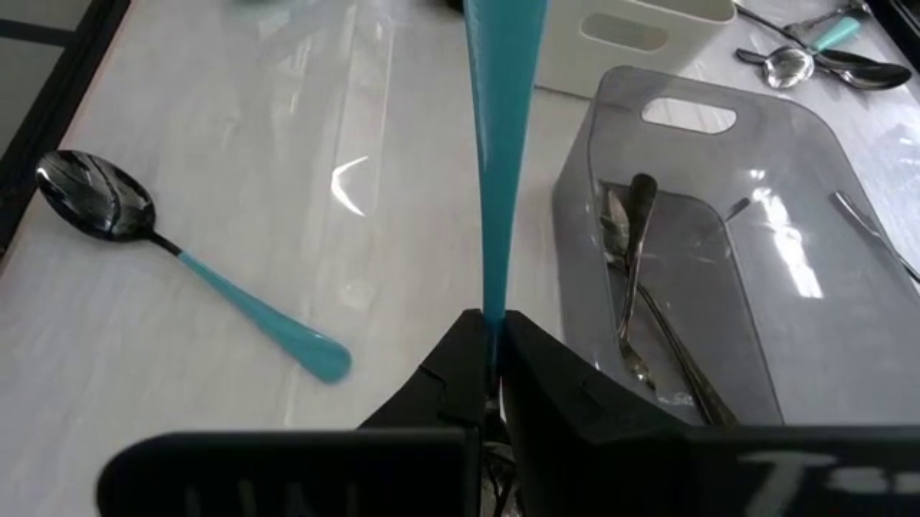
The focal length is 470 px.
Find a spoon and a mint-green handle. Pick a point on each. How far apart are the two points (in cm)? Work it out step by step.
Spoon: pixel (91, 191), depth: about 22.4 cm
Mint-green handle: pixel (318, 352), depth: about 21.8 cm
Offset across the image: about 13.5 cm
Depth offset = 22.4 - 21.8 = 0.6 cm
Total distance = sqrt(offset across the image^2 + depth offset^2) = sqrt(13.5^2 + 0.6^2) = 13.5 cm
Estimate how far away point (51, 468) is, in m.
0.18
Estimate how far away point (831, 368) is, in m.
0.28
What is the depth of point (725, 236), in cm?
31.0
